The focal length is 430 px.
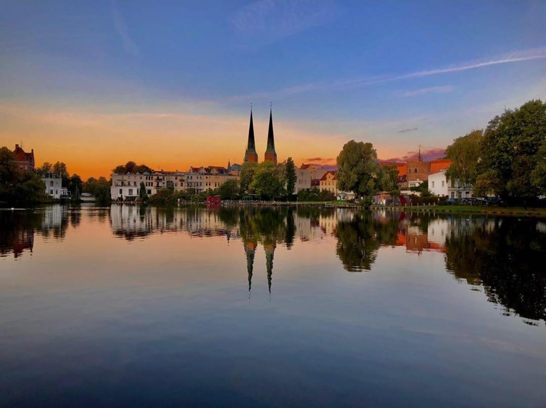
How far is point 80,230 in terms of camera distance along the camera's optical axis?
33656mm

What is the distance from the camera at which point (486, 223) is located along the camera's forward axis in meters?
42.2

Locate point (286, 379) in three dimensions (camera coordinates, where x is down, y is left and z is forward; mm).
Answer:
(2904, -230, 7113)

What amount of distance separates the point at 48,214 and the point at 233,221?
25.8 m

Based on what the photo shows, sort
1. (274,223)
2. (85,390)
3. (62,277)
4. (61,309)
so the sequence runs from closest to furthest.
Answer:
(85,390)
(61,309)
(62,277)
(274,223)

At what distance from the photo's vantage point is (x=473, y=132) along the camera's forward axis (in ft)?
229

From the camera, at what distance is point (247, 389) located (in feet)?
22.2

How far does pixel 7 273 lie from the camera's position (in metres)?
15.3

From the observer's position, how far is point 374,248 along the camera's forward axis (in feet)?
78.0

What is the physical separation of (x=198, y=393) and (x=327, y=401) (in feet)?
6.44

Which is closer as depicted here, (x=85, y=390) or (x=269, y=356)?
(x=85, y=390)

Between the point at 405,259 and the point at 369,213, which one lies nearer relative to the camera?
the point at 405,259

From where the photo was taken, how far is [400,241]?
2705 centimetres

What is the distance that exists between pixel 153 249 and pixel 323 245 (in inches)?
370

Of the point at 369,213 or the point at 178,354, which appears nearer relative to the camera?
the point at 178,354

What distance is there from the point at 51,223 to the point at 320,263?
3112 centimetres

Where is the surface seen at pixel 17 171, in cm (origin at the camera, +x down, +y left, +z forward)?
(-577, 4524, 7619)

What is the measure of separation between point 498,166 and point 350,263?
1863 inches

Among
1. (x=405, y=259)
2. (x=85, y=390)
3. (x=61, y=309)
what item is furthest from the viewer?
(x=405, y=259)

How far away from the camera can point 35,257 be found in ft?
62.4

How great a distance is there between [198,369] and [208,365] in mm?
225

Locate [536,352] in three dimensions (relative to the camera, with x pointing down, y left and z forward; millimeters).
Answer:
(2904, -5160, 8422)

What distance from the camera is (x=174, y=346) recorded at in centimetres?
851
